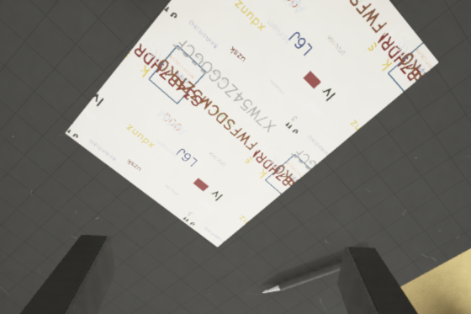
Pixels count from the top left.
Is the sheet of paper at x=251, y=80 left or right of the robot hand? It's right for the sheet of paper at x=251, y=80.
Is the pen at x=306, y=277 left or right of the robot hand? It's right for the pen at x=306, y=277.
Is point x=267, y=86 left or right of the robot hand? It's right for point x=267, y=86.
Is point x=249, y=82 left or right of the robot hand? It's right for point x=249, y=82.
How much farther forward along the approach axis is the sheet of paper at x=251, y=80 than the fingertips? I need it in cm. Still 22.9 centimeters.
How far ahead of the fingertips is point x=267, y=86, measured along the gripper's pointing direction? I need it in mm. I'd say 229 millimeters.
